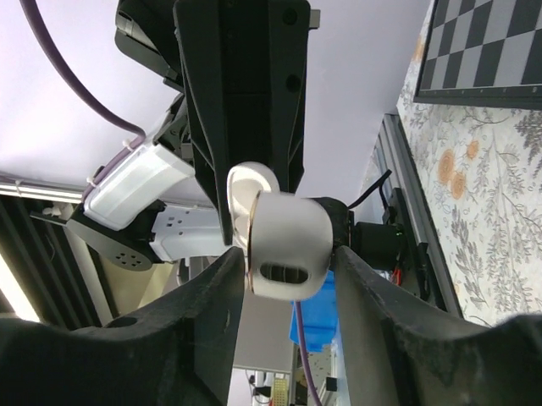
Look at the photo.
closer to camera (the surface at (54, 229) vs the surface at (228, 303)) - The surface at (228, 303)
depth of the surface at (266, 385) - 2.416m
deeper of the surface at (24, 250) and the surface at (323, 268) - The surface at (24, 250)
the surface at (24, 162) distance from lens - 0.877m
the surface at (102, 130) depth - 0.796m
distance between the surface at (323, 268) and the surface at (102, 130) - 0.781m
